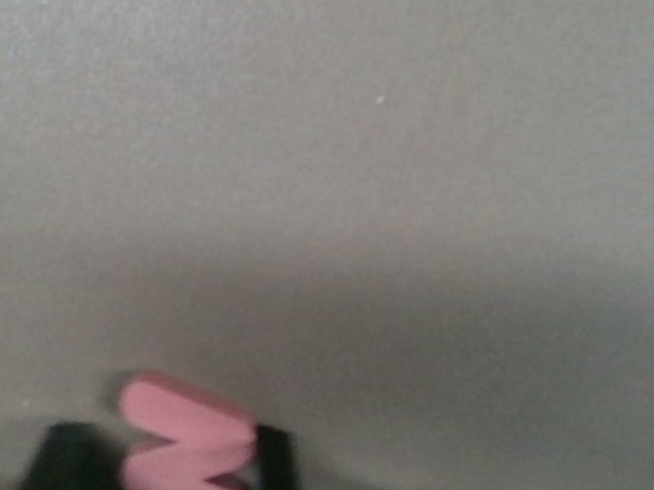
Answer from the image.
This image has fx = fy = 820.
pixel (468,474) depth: 165 millimetres
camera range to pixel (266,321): 158 millimetres
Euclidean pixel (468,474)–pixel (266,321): 48 millimetres
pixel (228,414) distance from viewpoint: 152 millimetres
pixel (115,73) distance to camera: 149 millimetres
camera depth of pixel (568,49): 155 millimetres
